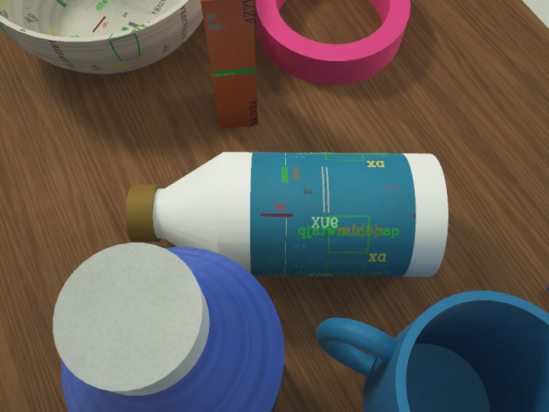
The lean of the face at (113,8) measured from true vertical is 90°.
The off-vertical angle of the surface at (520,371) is 2°.
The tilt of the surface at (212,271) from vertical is 29°.
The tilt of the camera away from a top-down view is 24°.
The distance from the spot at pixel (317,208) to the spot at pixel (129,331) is 146 mm.
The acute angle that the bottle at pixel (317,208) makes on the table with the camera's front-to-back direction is 89°.
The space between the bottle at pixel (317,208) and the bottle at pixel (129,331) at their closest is 18 mm.
